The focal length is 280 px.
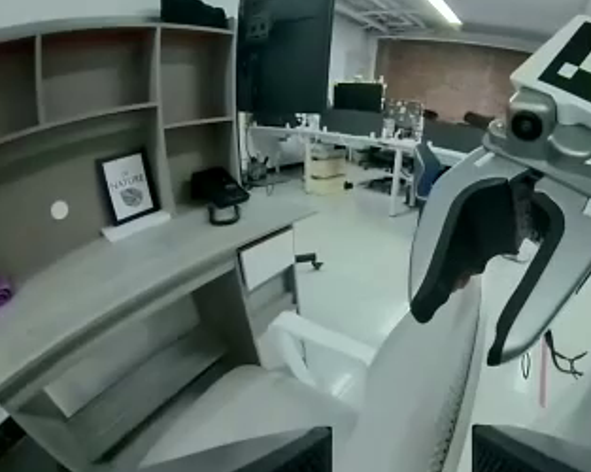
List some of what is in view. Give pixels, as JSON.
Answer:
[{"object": "backrest", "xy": [420, 429]}]

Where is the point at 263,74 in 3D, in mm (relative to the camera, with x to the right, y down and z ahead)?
(-202, -809, 1462)

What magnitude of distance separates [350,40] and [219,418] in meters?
5.80

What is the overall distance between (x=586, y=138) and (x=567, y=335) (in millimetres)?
1783

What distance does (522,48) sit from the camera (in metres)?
3.33

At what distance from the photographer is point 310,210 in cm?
94.9

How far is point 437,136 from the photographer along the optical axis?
2255 millimetres

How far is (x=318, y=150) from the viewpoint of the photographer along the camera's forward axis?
341.3 cm

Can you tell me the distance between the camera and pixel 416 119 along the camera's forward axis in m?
2.62

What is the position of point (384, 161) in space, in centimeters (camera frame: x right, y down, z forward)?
(127.6, -117.1, 422.5)

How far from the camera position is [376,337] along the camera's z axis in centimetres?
135.5

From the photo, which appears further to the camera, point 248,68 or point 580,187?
point 248,68

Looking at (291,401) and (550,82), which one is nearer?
(550,82)

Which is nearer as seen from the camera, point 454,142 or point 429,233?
point 429,233

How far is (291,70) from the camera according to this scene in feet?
4.41

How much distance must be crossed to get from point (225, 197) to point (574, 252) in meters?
0.99

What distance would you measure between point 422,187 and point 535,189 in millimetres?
2113

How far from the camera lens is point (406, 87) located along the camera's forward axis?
4.93 m
